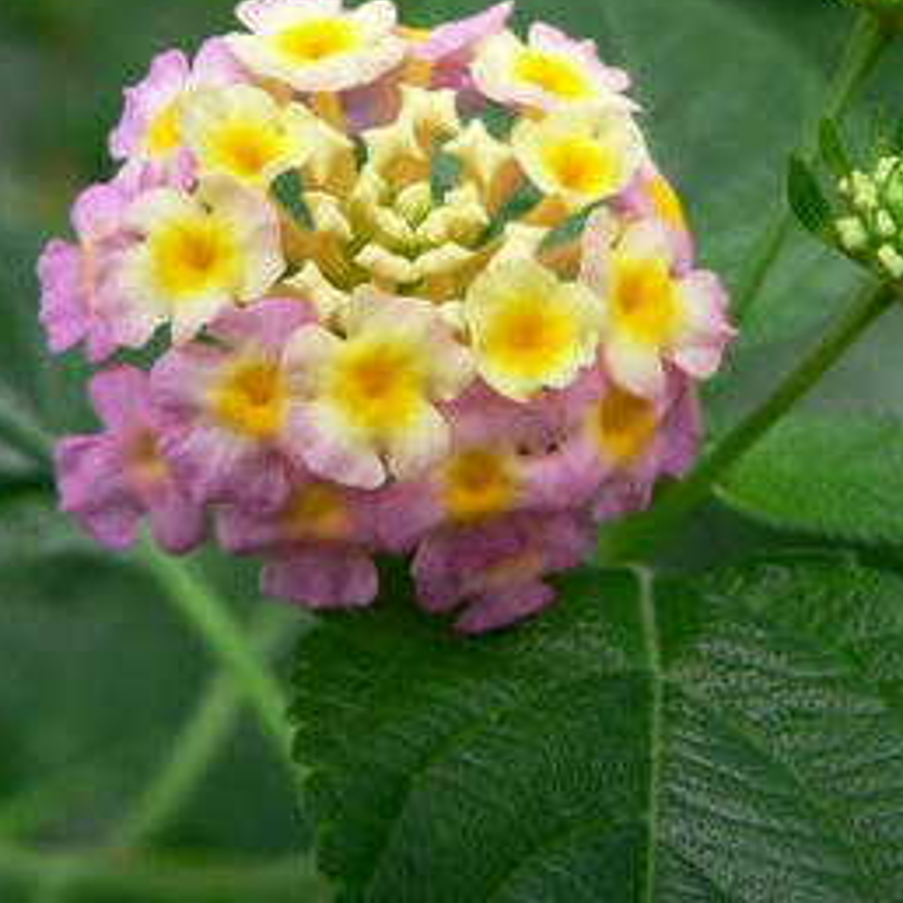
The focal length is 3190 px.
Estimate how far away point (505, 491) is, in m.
0.135
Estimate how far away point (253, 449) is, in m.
0.134
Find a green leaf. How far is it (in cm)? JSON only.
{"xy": [894, 484], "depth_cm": 14.6}
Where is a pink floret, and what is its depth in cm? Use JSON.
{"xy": [124, 470], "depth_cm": 14.1}
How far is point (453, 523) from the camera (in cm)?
13.6
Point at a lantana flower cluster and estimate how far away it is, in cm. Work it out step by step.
Pixel: (383, 306)
Opposite edges: (47, 285), (733, 334)
Size in the image = sqrt((733 - 47)^2 + (334 - 285)^2) = 688 px
True size: about 3.0 cm
Distance = focal length * true size / size in the image = 3190 * 3.0 / 688 = 13.9 cm
